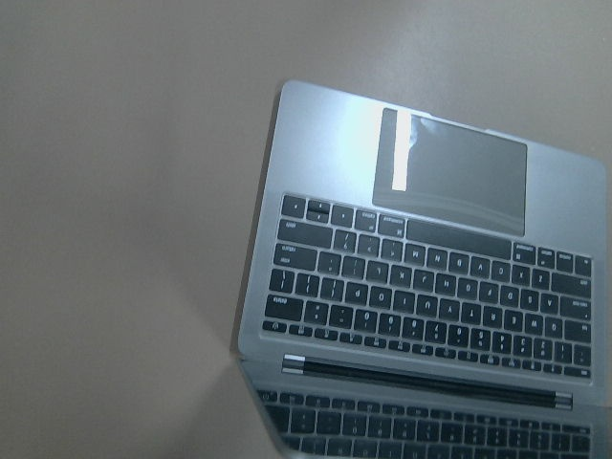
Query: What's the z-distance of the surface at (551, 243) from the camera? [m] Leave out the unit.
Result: 0.379
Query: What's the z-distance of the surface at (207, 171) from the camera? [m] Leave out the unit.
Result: 0.335
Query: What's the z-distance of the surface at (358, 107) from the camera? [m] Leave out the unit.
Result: 0.364
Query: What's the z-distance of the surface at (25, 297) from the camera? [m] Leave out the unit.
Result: 0.295
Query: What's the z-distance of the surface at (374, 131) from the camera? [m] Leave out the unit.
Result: 0.363
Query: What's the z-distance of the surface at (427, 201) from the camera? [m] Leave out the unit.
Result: 0.361
